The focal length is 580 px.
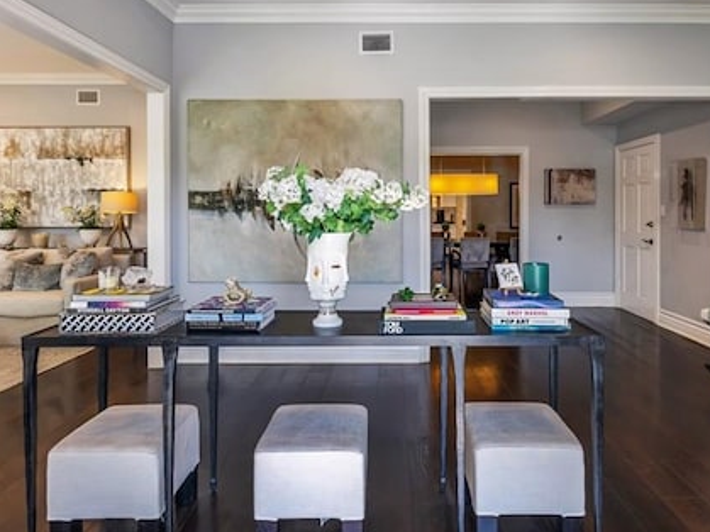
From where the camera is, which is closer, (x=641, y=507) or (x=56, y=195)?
(x=641, y=507)

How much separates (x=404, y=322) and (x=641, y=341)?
4311mm

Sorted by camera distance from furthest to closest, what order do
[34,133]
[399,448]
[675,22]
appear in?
[34,133]
[675,22]
[399,448]

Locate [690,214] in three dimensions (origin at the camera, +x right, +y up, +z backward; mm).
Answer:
(3400, 522, -5566)

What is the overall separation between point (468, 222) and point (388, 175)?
755cm

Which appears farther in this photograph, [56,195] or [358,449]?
[56,195]

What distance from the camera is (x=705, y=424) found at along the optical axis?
10.9 ft

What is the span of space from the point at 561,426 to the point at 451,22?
3.52 m

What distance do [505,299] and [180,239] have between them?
3.49 meters

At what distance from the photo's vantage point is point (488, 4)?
445 cm

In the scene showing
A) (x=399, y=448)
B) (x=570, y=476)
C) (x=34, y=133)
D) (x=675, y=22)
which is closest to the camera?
(x=570, y=476)

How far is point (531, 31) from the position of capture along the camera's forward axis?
15.0 ft

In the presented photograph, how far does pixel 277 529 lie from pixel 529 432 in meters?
0.99

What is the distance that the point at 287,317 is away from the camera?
2.52 meters

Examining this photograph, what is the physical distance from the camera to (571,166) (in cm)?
761

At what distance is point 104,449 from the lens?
2.18 m

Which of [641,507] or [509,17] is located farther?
[509,17]

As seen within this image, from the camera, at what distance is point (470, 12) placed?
4.52 metres

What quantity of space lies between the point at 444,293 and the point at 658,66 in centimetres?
347

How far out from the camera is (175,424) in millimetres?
2370

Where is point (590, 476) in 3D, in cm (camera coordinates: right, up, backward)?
(114, -102, -274)

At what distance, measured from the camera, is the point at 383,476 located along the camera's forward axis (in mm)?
2789

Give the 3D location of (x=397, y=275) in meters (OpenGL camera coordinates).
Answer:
(0.36, -0.07, -4.81)
